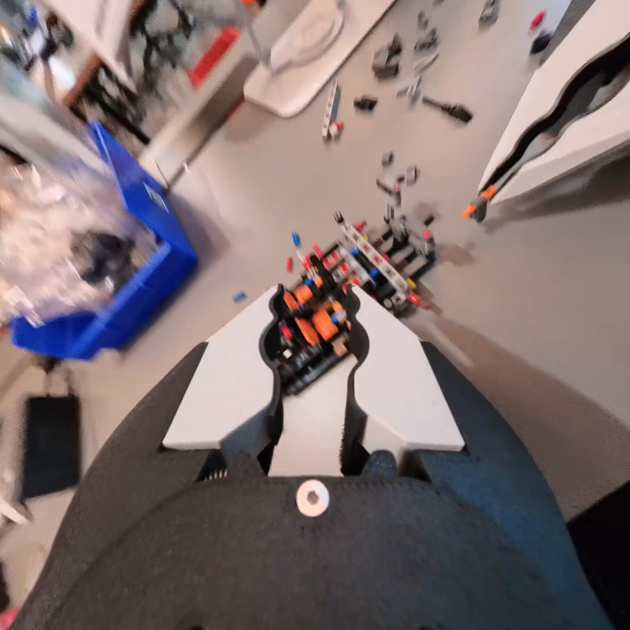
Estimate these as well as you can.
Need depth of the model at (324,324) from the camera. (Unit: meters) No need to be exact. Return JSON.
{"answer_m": 0.22}
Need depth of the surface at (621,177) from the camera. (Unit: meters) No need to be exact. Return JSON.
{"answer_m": 0.18}
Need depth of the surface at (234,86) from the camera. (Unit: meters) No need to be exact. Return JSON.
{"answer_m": 0.45}
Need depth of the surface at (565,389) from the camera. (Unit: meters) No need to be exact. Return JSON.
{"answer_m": 0.16}
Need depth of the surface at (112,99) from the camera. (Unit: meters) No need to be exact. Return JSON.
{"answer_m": 3.01}
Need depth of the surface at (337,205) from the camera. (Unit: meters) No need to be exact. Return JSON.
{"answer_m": 0.28}
